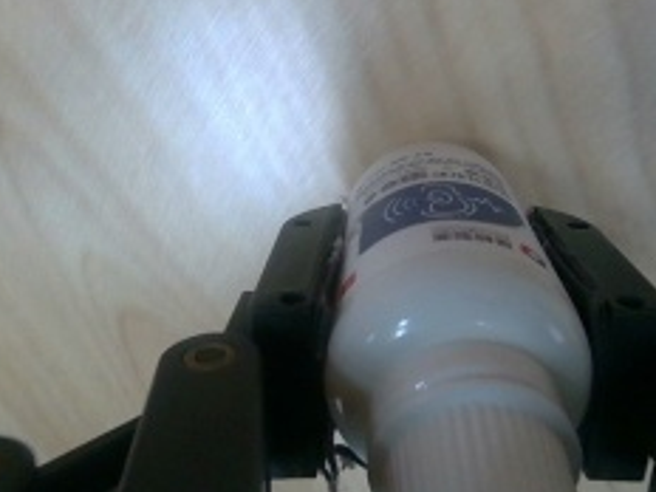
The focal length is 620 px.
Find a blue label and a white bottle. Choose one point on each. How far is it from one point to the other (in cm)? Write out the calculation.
Blue label: pixel (428, 202), depth ~ 8.3 cm
White bottle: pixel (459, 352), depth ~ 6.7 cm
Difference across the image ~ 1.7 cm
Depth difference = 8.3 - 6.7 = 1.6 cm
Straight-line distance = sqrt(difference across the image**2 + depth difference**2) = sqrt(1.7**2 + 1.6**2) = 2.3 cm
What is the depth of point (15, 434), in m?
0.155
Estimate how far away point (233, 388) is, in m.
0.067
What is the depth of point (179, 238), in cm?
12.8
